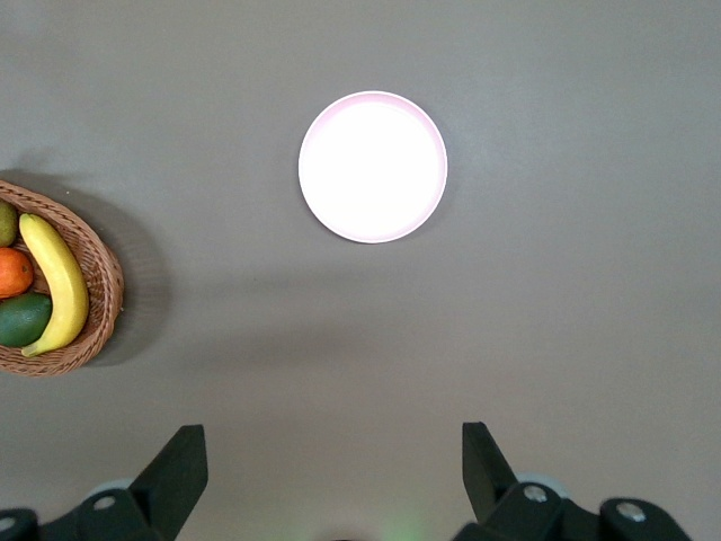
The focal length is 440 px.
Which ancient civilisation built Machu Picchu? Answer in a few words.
The Inca
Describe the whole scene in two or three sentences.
A woven basket of fruit sits at the left edge of a plain grey surface, partly out of view. A round, very bright white disc with a pale pink rim lies near the top middle. Two dark gripper fingers reach in from the bottom corners.
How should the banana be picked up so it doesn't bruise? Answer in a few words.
Grip it gently around the middle.
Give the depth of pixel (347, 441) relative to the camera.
~66.1 cm
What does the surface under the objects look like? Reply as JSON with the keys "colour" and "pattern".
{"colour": "grey", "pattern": "plain"}
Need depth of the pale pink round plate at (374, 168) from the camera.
~59.0 cm
